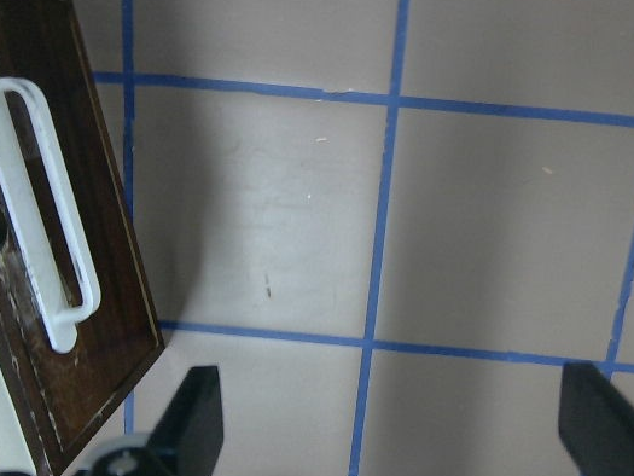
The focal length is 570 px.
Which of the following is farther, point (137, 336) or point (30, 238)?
point (137, 336)

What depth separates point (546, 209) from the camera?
50.5 centimetres

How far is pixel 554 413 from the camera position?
552 millimetres

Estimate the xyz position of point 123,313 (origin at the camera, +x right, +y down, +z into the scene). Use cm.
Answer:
(-16.6, 6.5, 49.8)

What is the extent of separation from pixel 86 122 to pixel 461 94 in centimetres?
32.1

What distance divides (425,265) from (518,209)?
9.9cm

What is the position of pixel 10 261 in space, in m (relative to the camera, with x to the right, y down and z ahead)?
(-0.189, 0.015, 0.360)

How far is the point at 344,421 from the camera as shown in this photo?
57.2cm

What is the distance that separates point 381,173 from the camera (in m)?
0.510

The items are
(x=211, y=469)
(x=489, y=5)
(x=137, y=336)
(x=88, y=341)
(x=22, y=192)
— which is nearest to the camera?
(x=211, y=469)

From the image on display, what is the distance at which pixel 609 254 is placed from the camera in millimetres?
510

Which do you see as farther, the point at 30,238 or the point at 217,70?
the point at 217,70

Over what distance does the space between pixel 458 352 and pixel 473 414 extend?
0.233 feet

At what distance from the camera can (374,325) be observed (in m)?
0.545

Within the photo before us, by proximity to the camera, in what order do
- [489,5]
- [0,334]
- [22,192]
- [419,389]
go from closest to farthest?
1. [0,334]
2. [22,192]
3. [489,5]
4. [419,389]

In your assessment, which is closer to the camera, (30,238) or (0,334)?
(0,334)

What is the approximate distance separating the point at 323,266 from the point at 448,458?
0.792ft

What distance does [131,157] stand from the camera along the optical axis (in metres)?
0.525

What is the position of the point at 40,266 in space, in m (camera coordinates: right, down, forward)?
(-0.181, 0.019, 0.381)

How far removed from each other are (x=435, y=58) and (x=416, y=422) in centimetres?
35.1

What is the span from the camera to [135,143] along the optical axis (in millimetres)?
522

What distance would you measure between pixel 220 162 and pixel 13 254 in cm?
20.2

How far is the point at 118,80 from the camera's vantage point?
20.04 inches
